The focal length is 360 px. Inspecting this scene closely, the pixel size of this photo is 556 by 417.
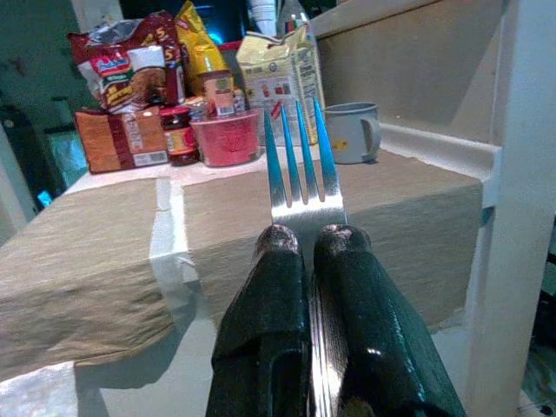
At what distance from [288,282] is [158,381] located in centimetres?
39.8

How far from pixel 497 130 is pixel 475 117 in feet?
0.110

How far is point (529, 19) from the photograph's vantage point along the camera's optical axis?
0.339m

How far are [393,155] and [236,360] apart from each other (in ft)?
1.682

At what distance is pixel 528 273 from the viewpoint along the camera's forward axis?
472 millimetres

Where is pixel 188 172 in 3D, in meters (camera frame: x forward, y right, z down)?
(0.619, -0.165, -0.066)

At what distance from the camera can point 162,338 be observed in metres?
0.356

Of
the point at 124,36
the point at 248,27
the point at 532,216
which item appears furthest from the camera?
the point at 248,27

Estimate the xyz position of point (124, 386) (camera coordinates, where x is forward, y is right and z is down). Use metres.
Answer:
(0.387, -0.175, 0.193)

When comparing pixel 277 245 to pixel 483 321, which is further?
pixel 483 321

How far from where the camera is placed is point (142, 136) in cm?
67.6

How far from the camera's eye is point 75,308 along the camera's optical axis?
1.026 ft

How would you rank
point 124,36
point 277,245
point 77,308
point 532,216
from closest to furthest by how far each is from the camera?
point 277,245
point 77,308
point 532,216
point 124,36

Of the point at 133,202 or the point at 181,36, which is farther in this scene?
the point at 181,36

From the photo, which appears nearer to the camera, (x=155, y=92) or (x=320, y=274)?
(x=320, y=274)

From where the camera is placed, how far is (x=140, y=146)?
0.683 metres

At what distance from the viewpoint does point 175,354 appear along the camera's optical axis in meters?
0.390

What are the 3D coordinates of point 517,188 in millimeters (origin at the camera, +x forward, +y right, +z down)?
(413, 273, -25)

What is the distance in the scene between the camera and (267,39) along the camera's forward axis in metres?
0.688

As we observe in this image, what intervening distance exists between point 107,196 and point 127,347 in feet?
0.899

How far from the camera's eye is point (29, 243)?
0.391 meters

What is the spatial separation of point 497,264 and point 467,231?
0.262 feet

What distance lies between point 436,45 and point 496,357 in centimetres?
45.1
